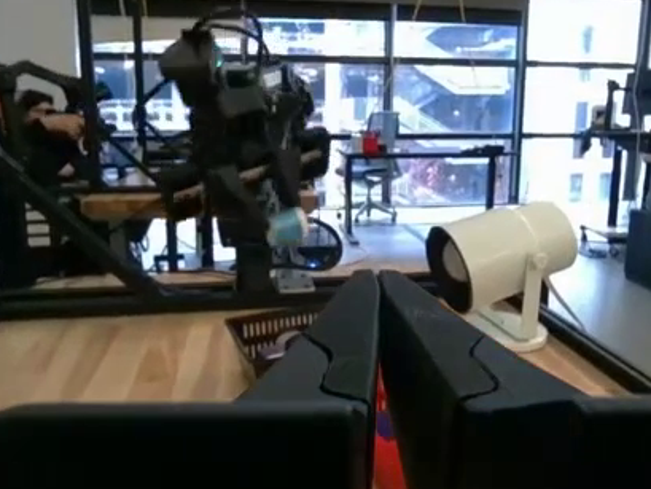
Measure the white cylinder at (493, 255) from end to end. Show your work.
True size ~ 17.1 cm
Edges: (433, 274), (574, 231)
Size in the image = sqrt((574 - 433)**2 + (274 - 231)**2) = 147 px
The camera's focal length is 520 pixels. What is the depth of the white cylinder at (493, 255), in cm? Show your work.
Depth = focal length * true size / size in the image = 520 * 17.1 / 147 = 60.5 cm
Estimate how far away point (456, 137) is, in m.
4.465
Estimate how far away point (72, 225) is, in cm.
67.0
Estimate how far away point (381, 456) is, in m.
0.365
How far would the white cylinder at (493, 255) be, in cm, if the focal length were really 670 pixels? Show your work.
Depth = focal length * true size / size in the image = 670 * 17.1 / 147 = 77.9 cm
